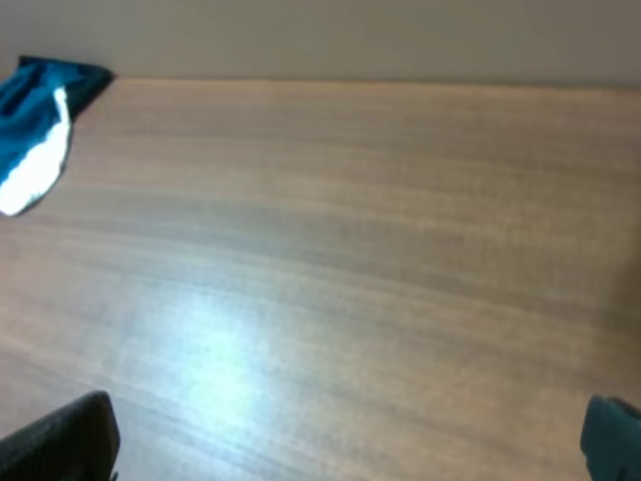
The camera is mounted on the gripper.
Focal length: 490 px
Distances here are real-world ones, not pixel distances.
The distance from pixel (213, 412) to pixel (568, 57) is 42.2 centimetres.
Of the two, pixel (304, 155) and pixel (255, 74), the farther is pixel (255, 74).
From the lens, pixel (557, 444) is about 29.0 centimetres away.
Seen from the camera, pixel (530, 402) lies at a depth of 30.8 centimetres.
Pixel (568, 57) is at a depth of 41.1 centimetres.
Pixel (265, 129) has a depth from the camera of 54.5 centimetres.
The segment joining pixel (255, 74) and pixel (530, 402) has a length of 47.3 centimetres.
